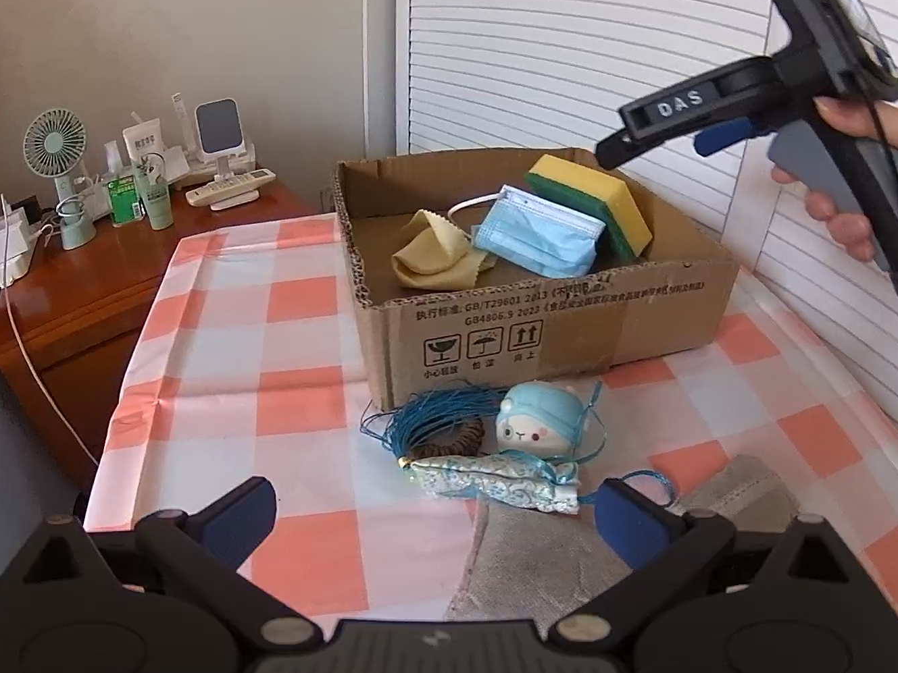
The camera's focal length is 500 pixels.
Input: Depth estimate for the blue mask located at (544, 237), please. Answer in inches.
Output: I'd say 14.4 in.
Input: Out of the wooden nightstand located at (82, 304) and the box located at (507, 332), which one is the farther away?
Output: The more distant is the wooden nightstand.
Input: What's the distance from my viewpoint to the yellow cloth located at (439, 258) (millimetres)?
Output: 359 mm, roughly.
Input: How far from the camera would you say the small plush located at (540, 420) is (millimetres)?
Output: It's about 240 mm away.
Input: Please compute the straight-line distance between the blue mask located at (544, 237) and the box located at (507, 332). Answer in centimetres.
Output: approx 12.9 cm
